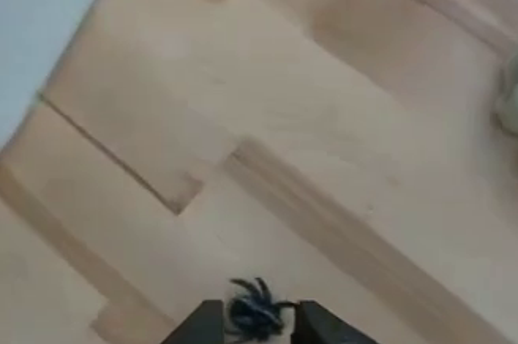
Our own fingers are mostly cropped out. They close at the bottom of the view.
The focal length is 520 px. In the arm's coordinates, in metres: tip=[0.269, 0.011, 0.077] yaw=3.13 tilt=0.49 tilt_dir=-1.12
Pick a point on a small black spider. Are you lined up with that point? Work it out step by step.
Small black spider: pixel (258, 310)
Where the gripper would land: (302, 309)
Error right in the image ≈ -0.016 m
Error up in the image ≈ 0.000 m
Image right, in the arm's axes = (cos(yaw), sin(yaw)) = (cos(3.13), sin(3.13)) = (-1.000, 0.012)
Image up, in the arm's axes = (-sin(yaw), cos(yaw)) = (-0.012, -1.000)
Move = error right × image right + error up × image up = -0.016 × (-1.000, 0.012) + 0.000 × (-0.012, -1.000) = (0.016, 0.000) m
Goal = tip + move = (0.269, 0.011) + (0.016, 0.000) = (0.285, 0.011) m
Length of the move = √(0.016² + 0.000²) = 0.016 m
Lined up (within 0.02 m)? 0.016 < 0.02, so yes
